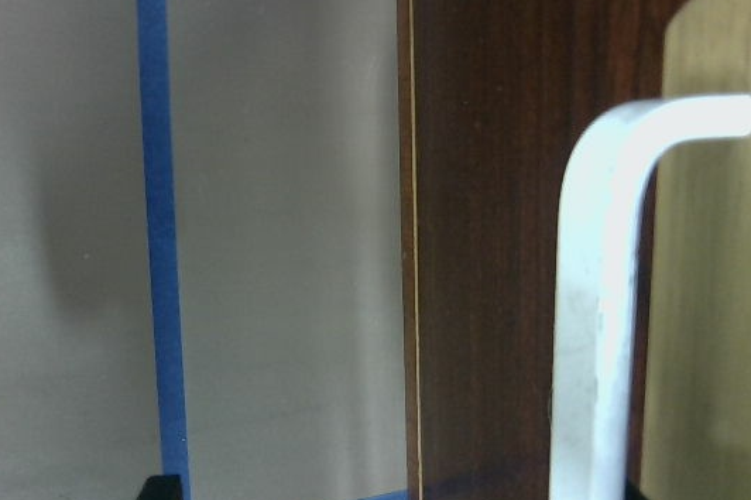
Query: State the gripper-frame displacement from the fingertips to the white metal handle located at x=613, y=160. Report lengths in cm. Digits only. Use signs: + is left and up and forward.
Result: -4.0, 7.8, -3.1
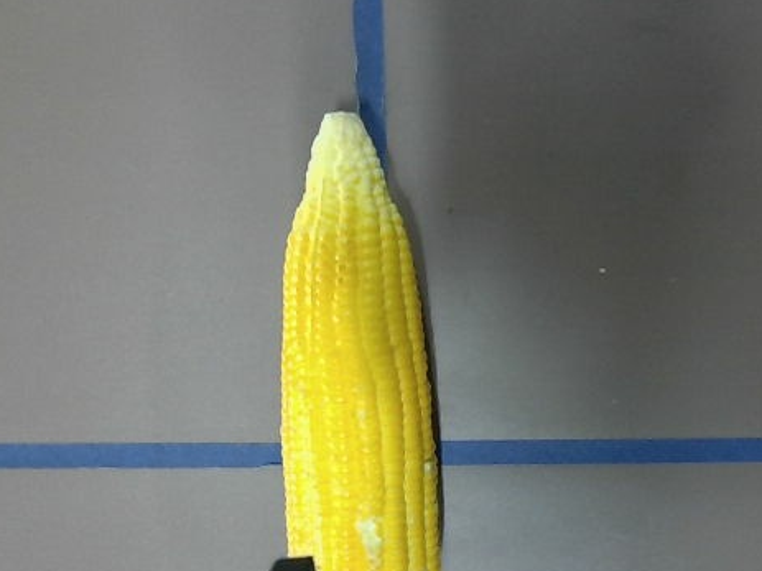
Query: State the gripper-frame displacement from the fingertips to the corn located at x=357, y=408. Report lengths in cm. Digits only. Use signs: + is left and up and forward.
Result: 5.2, 1.4, 7.7
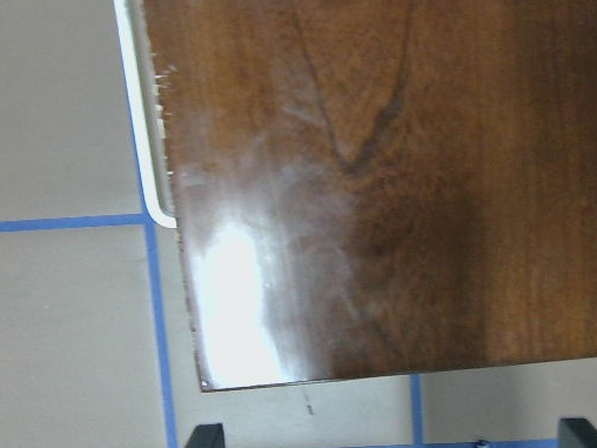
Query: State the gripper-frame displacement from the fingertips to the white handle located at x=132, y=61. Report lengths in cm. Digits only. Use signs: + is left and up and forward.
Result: 15.2, 14.8, 20.9
